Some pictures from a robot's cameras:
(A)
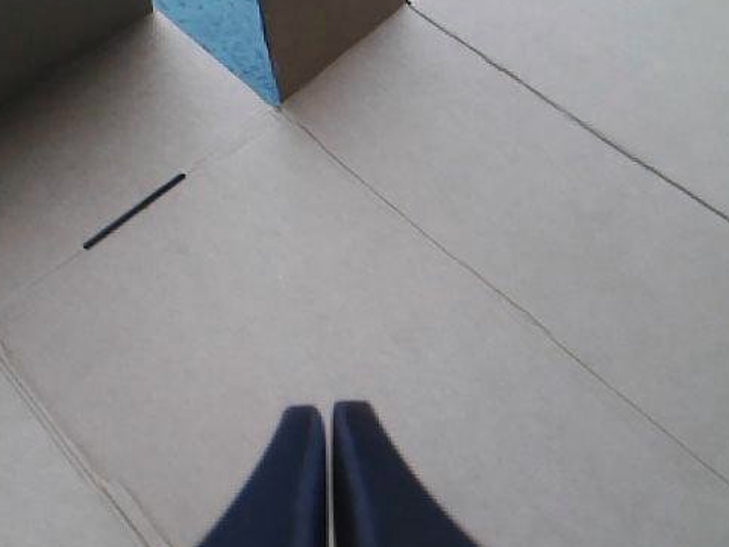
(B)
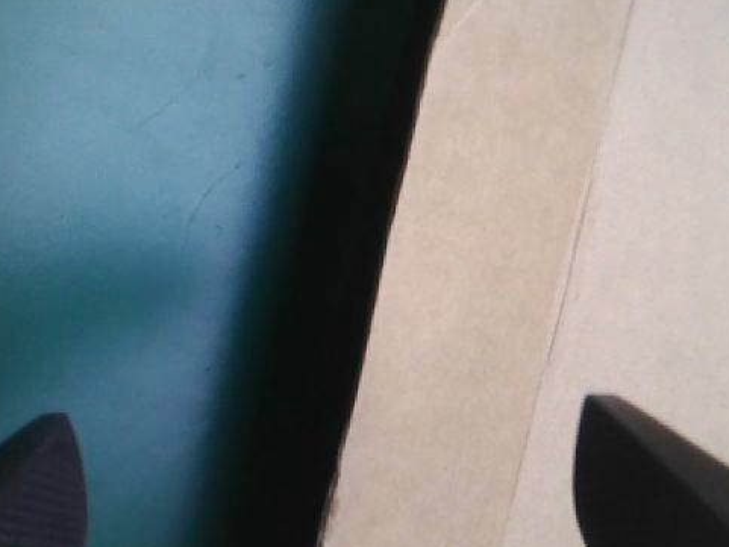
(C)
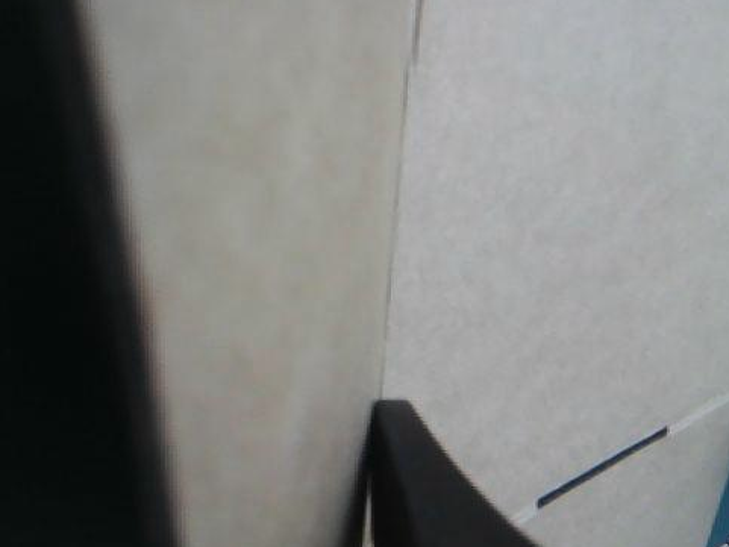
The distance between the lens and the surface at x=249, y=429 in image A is 12.3 inches.
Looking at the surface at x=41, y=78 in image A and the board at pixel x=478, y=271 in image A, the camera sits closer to the board at pixel x=478, y=271 in image A.
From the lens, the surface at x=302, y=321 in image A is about 13.2 inches away.
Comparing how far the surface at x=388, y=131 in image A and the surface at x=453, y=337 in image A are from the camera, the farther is the surface at x=388, y=131 in image A.
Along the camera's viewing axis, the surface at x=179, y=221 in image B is 6.7 inches out.
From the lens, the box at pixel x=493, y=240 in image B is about 8.0 inches away.
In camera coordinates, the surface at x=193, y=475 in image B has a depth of 7.2 inches.
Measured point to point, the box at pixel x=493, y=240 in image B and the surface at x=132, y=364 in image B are 3.9 inches apart.
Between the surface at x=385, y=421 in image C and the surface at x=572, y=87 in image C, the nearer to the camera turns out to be the surface at x=385, y=421 in image C.
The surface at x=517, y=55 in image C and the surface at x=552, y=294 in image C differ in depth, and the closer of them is the surface at x=517, y=55 in image C.
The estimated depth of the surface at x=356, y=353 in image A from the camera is 12.9 inches.
